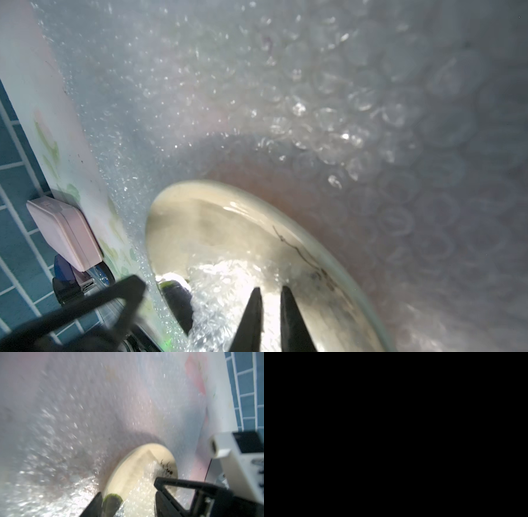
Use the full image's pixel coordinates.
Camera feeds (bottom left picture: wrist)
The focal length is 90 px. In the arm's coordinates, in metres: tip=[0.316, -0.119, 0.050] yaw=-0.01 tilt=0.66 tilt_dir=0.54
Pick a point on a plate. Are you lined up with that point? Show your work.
Plate: at (136, 466)
Going straight down, the gripper lands at: (119, 478)
Error right in the image ≈ 0.026 m
Error up in the image ≈ 0.010 m
Image right, in the arm's axes = (cos(yaw), sin(yaw)) = (cos(-0.01), sin(-0.01)) = (1.000, -0.010)
Image up, in the arm's axes = (-sin(yaw), cos(yaw)) = (0.010, 1.000)
Move = error right × image right + error up × image up = 0.026 × (1.000, -0.010) + 0.010 × (0.010, 1.000) = (0.026, 0.010) m
Goal = tip + move = (0.316, -0.119) + (0.026, 0.010) = (0.342, -0.109) m
Distance to move = √(0.026² + 0.010²) = 0.028 m
Lined up (within 0.02 m)? 0.028 ≥ 0.02, so no
